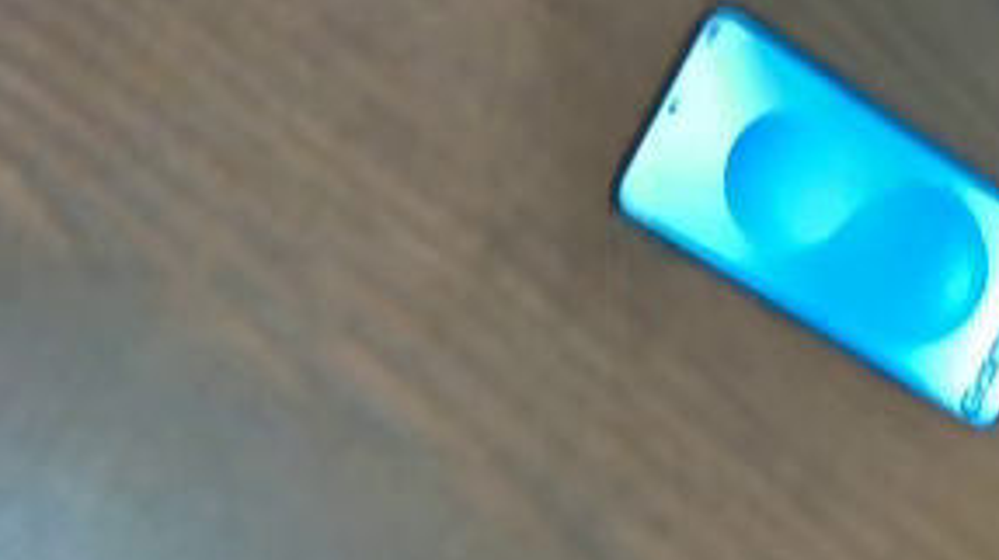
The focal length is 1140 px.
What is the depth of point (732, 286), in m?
0.37
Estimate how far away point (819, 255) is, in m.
0.36
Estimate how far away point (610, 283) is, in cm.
35.5
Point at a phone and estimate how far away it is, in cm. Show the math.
Position in the image: (781, 179)
Opposite edges: (791, 316), (905, 129)
Size in pixels = √((905 − 791)² + (316 − 129)²) = 219 px
True size ≈ 7.3 cm
Depth = focal length × true size / size in pixels = 1140 × 7.3 / 219 = 38.0 cm
